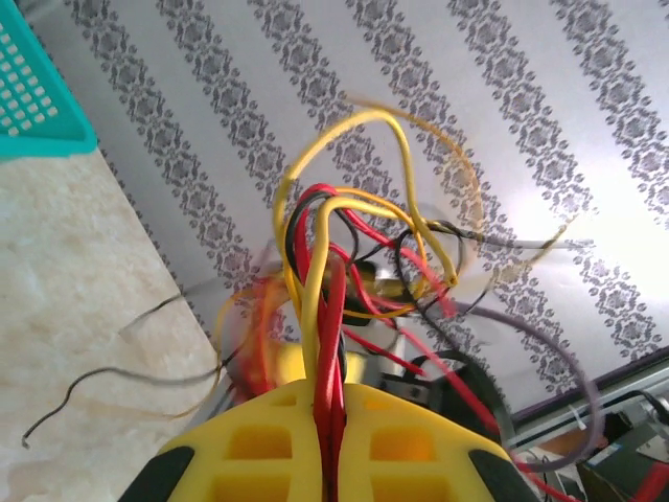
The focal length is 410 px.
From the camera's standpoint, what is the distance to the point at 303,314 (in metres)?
0.08

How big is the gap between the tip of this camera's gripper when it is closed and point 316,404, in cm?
2.1

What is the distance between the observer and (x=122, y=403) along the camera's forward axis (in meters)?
0.41

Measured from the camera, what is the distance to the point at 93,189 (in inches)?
21.79

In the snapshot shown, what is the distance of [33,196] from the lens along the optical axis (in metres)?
0.44

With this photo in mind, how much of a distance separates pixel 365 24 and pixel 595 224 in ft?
1.60

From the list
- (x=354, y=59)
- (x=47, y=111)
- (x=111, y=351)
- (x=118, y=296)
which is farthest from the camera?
(x=354, y=59)

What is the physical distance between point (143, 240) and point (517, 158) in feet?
1.95

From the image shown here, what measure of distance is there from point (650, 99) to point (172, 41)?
0.76 metres

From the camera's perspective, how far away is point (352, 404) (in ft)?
0.26

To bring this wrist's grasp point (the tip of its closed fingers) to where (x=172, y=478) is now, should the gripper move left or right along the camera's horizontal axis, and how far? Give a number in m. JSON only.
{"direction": "left", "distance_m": 0.022}

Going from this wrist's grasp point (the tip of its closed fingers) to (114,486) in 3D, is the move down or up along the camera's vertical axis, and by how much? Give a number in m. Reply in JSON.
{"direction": "down", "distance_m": 0.169}

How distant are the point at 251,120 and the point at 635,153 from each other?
613 millimetres

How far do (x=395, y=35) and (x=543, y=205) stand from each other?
359 mm

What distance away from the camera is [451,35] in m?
0.64

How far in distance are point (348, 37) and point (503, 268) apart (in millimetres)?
449

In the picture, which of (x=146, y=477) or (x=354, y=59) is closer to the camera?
(x=146, y=477)

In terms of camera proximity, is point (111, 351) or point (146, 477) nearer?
point (146, 477)

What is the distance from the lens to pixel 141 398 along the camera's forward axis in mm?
441

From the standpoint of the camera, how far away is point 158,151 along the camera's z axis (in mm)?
693

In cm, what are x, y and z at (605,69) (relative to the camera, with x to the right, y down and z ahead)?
(42.9, -28.5, 62.7)

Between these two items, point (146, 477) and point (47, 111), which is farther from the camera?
point (47, 111)

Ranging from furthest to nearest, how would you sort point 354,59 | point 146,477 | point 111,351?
point 354,59, point 111,351, point 146,477

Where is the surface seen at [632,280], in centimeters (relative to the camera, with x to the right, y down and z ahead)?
(50.0, 4.3, 66.6)

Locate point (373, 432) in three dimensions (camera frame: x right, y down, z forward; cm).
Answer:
(0.8, 3.1, 7.1)

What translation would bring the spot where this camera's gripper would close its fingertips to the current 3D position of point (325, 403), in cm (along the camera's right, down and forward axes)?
(-0.1, -0.7, -1.9)

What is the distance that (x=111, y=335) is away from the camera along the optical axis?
17.68 inches
